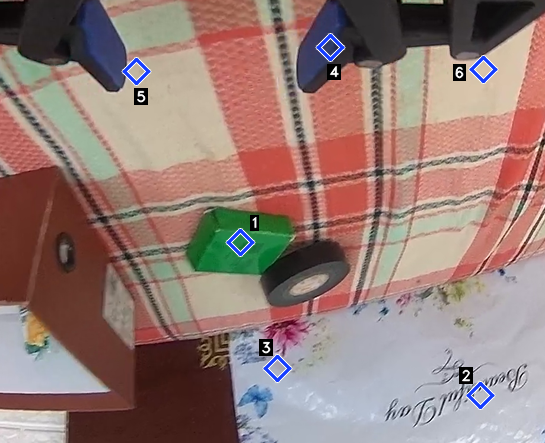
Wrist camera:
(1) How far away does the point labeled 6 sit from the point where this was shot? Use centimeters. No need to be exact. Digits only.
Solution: 23
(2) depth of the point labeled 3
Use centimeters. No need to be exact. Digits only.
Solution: 44
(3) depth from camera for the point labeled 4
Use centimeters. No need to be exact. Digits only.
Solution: 10
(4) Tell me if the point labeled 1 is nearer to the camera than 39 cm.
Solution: yes
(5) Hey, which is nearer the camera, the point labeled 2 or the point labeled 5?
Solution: point labeled 5
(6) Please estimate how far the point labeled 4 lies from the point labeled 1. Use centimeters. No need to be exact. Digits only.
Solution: 21
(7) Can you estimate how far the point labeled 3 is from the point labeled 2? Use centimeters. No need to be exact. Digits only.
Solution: 22
